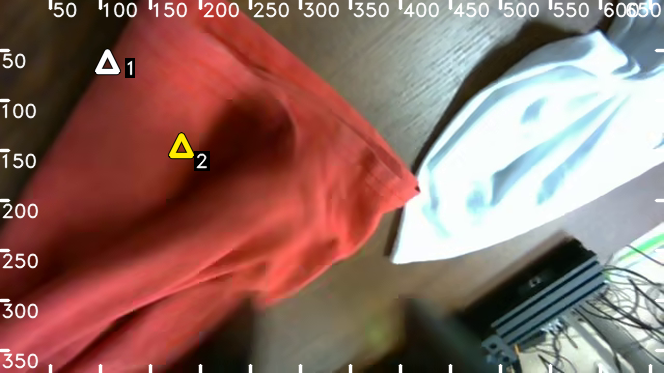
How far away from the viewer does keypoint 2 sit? approx. 131 mm
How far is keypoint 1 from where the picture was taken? approx. 115 mm
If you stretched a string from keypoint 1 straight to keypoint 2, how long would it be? approx. 37 mm
